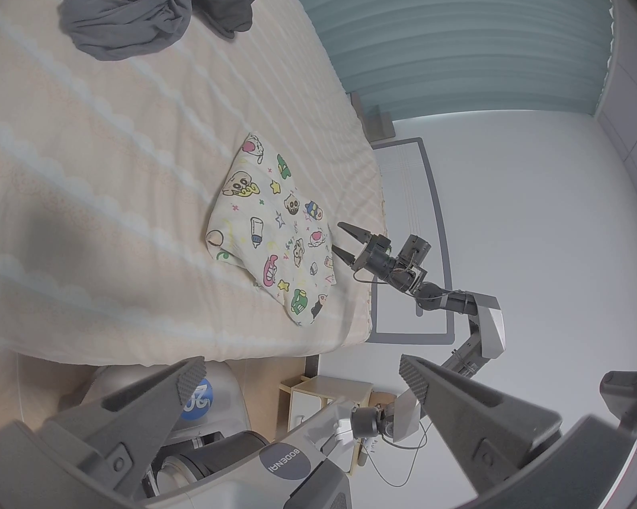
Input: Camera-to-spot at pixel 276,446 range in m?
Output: 0.237 m.
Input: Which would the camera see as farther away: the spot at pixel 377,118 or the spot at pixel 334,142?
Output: The spot at pixel 377,118.
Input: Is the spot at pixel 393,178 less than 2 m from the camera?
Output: Yes.
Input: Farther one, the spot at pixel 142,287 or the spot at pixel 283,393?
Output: The spot at pixel 283,393.
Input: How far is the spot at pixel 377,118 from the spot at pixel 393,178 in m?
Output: 0.630 m.
